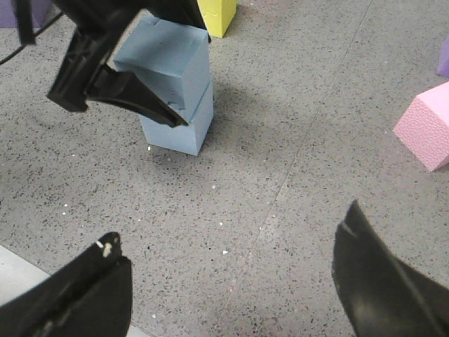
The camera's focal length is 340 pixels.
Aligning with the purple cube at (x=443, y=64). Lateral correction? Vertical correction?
right by 267mm, up by 30mm
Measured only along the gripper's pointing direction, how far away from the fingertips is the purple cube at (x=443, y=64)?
approximately 346mm
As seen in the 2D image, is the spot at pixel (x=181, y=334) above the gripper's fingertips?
no
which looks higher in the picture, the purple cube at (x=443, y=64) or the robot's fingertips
the purple cube at (x=443, y=64)
